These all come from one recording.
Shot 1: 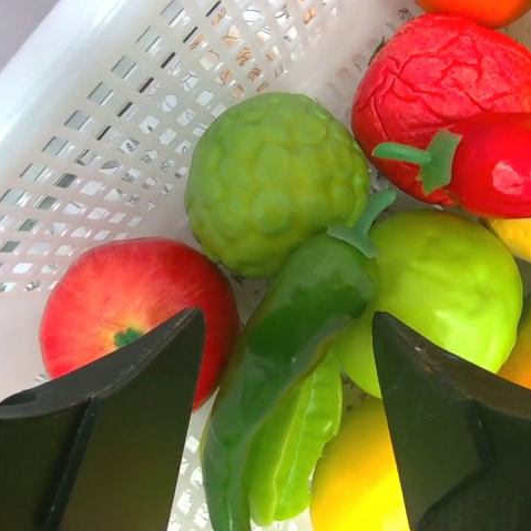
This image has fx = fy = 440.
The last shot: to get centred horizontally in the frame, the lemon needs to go left.
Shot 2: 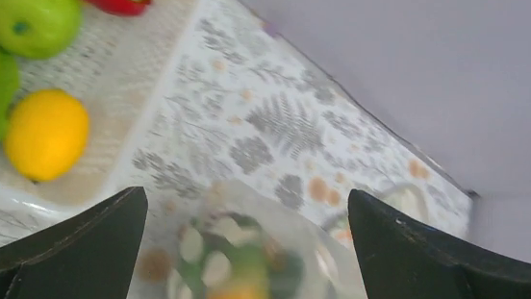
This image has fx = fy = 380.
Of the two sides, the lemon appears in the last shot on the left.
